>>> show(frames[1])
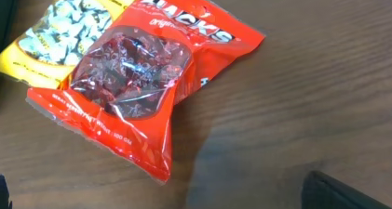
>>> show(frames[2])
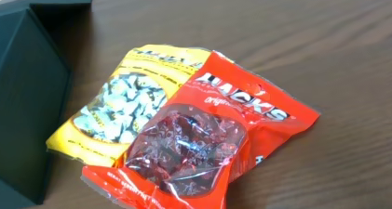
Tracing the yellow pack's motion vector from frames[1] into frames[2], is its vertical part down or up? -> Down
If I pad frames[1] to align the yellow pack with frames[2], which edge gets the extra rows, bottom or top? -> Top
